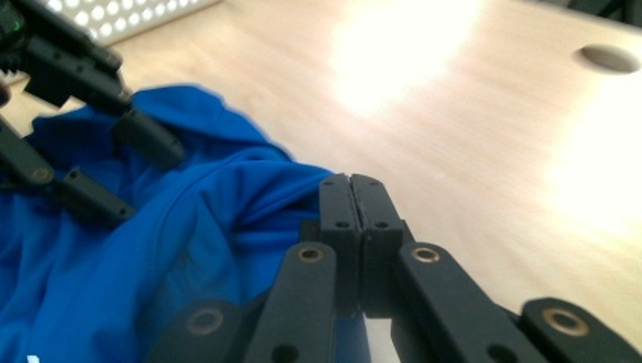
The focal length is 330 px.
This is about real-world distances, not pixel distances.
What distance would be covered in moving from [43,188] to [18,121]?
0.476ft

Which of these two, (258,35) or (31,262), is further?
(258,35)

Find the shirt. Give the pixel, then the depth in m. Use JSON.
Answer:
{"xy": [227, 204], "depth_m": 0.167}

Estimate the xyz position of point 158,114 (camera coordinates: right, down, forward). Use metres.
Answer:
(-0.107, -0.044, 0.216)

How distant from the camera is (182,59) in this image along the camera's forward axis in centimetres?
29.5

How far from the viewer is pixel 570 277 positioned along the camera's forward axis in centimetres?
16.7

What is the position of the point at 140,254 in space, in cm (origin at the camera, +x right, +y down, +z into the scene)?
(-7.0, 2.9, 12.8)

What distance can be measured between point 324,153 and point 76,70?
144mm

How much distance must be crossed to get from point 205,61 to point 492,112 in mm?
245

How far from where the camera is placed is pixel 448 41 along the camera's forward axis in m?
0.32

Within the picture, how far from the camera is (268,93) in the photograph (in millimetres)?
264

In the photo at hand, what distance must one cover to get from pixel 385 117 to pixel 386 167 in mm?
51

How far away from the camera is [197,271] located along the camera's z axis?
147mm

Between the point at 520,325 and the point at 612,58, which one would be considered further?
the point at 612,58

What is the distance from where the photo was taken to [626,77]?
0.28 m

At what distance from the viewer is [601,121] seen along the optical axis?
0.24 m

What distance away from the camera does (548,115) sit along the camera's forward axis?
0.25 metres

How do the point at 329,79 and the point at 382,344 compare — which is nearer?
the point at 382,344
